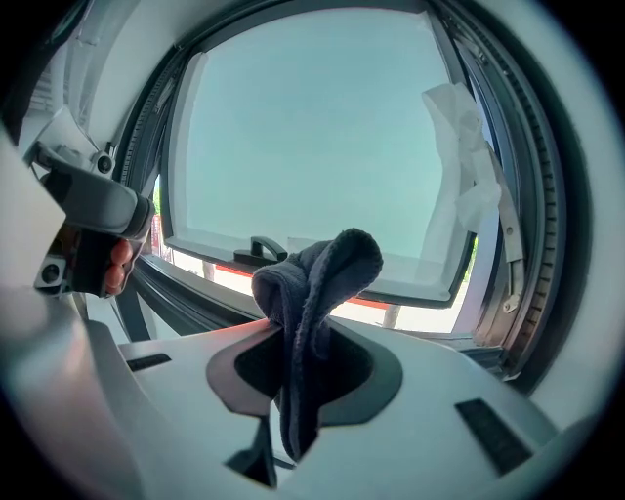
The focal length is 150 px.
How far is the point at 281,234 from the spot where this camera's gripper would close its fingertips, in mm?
218

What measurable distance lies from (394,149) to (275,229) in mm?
274

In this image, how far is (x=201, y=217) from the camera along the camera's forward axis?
1.162 feet

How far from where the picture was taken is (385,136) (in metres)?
0.211

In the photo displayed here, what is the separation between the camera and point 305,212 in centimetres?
28.0

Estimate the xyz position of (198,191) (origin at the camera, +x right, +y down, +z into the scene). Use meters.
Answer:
(-0.313, -0.153, 0.338)

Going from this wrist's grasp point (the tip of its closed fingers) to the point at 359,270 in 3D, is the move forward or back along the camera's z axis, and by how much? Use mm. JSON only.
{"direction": "back", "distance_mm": 21}

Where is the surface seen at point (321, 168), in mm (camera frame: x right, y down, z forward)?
(19, -145, 254)

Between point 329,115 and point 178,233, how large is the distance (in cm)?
56.1

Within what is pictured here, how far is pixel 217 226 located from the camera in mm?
345

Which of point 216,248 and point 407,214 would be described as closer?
point 407,214

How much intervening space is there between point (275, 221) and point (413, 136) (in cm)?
31.3

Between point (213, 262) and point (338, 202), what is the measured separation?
0.319m

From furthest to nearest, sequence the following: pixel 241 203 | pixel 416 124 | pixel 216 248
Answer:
pixel 216 248
pixel 241 203
pixel 416 124

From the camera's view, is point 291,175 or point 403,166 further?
point 291,175

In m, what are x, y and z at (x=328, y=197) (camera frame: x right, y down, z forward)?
(0.032, -0.091, 0.263)

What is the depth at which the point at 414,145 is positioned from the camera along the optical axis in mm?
199

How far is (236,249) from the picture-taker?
0.342m

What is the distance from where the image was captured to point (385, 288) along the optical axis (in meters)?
0.247

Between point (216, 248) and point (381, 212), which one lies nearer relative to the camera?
point (381, 212)

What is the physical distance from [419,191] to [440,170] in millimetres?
56

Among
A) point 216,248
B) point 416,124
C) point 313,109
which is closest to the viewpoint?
point 416,124

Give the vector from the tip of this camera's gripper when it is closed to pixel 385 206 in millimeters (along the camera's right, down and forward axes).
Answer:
(138, -125, 135)

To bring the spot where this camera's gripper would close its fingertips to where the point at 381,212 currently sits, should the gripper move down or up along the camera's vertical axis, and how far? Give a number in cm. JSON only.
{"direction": "up", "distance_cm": 11.5}

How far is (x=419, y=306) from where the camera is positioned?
223 millimetres

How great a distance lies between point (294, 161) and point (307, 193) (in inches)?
2.74

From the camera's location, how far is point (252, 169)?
0.286m
